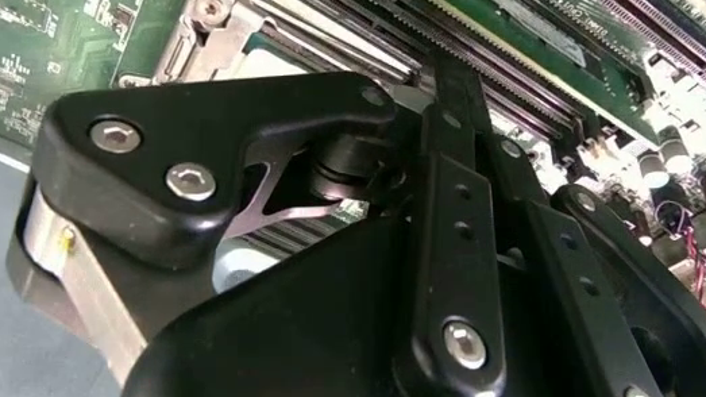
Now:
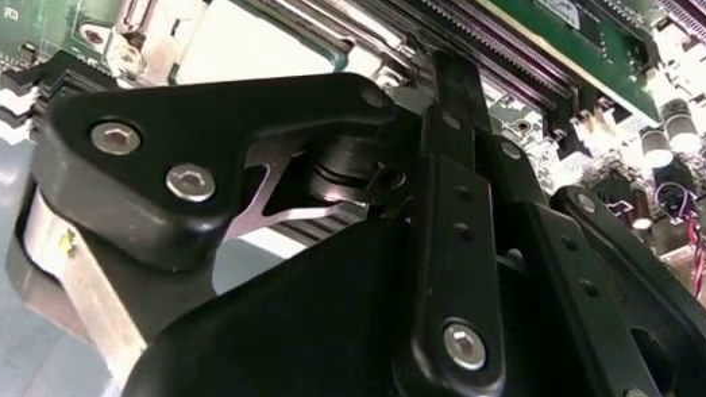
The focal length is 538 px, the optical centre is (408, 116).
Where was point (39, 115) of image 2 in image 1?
hidden
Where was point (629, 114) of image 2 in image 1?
[631, 139]
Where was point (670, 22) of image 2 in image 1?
[660, 57]
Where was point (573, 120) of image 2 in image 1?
[579, 148]
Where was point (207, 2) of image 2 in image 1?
[245, 52]
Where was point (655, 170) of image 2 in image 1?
[652, 191]
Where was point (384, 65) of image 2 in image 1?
hidden
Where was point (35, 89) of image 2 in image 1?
hidden
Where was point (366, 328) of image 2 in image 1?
on the gripper
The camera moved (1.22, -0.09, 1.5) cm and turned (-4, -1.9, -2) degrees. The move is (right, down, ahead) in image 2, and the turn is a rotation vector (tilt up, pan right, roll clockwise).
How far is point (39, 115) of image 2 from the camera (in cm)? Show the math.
In image 1: hidden, so can't triangulate
Depth ~ 18.5 cm
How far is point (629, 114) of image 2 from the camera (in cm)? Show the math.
In image 1: (631, 139)
Lens distortion: small
Corrected for the turn = (631, 139) rotated by (4, 1.9, 2) degrees = (652, 110)
Shift in x = 652 - 629 = 23 px
Pixels from centre = 652 - 408 = 244 px
Depth = (focal length * move right - pixels from centre * move ahead) / shift = (538 * 1.22 - 244 * 1.5) / 23 = (656.36 - 366) / 23 = 290.36 / 23 = 12.6 cm
